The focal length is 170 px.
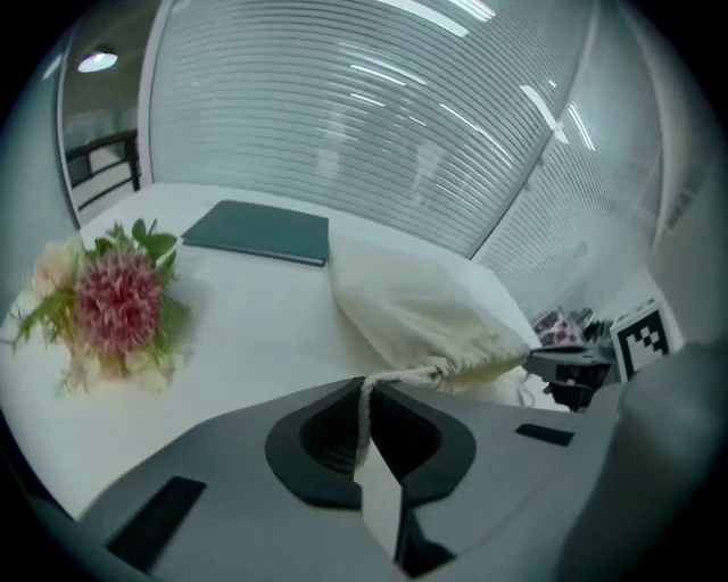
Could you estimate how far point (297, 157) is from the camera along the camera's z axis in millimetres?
321

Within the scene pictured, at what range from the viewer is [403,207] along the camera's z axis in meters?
0.43

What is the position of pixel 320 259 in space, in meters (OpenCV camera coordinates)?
(-0.058, -0.046, 0.232)

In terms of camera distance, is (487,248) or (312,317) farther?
(487,248)

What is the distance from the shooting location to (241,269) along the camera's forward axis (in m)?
0.18

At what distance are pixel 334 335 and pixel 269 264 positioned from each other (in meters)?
0.13

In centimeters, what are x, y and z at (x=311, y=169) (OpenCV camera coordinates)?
(-12.0, -29.1, 34.6)

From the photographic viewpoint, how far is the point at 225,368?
0.11 m

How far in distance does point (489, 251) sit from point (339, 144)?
59.0 centimetres

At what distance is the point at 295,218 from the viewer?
0.929 ft

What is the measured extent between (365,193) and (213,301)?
399mm

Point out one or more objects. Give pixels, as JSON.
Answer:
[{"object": "bag", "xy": [421, 308]}]

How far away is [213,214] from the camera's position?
0.22 m

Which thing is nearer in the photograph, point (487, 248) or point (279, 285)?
point (279, 285)

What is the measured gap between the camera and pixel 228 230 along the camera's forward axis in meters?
0.21

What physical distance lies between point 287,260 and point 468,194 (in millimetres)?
502

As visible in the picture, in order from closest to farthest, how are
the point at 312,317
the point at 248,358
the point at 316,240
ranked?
the point at 248,358
the point at 312,317
the point at 316,240

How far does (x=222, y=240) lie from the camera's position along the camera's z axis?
19.0 centimetres
